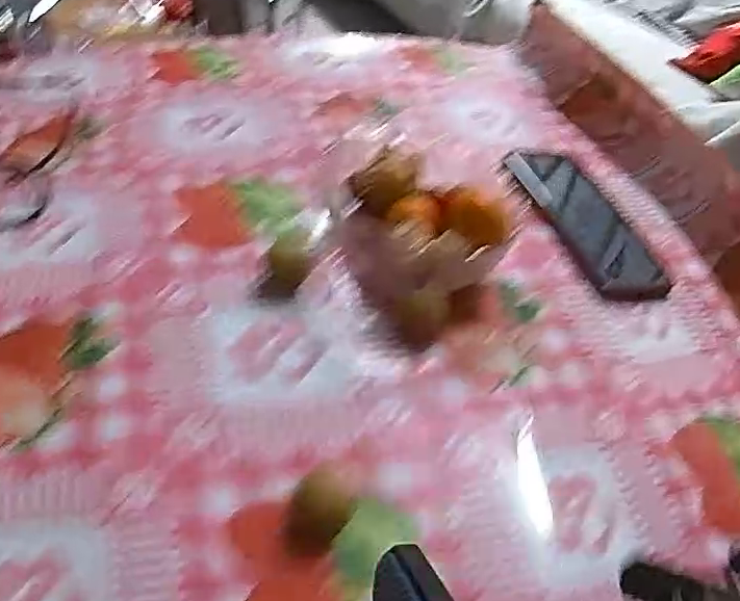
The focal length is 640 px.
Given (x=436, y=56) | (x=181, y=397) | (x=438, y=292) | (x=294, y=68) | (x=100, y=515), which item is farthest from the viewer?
(x=436, y=56)

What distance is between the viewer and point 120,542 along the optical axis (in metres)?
0.237

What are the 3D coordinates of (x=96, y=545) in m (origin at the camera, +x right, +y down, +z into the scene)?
(-0.111, 0.102, 0.233)

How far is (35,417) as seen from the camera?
0.891 feet

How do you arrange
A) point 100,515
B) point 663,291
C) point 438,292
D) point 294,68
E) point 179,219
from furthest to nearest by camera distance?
point 294,68 > point 663,291 > point 179,219 > point 438,292 > point 100,515

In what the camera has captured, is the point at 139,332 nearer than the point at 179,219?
Yes

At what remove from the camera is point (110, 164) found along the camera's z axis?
434mm

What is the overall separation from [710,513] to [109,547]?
1.025 feet

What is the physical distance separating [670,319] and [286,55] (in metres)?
0.425

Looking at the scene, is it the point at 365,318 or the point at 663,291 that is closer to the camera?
the point at 365,318

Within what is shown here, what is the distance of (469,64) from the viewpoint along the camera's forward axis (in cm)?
66.2

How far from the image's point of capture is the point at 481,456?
1.002 ft

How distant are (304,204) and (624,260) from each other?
231 mm

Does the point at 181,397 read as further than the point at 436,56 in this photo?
No

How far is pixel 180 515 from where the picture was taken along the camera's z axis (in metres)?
0.252

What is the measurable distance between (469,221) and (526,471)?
0.139m

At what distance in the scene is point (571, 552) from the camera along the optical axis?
276 mm

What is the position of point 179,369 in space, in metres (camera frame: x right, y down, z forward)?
(-0.095, 0.034, 0.309)

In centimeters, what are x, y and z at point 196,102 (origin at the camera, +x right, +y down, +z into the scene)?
(-14.0, -17.3, 51.8)

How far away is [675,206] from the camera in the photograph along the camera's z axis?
0.510m

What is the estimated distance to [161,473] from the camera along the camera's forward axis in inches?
10.44

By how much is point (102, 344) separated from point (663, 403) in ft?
1.069

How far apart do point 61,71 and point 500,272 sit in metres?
0.444
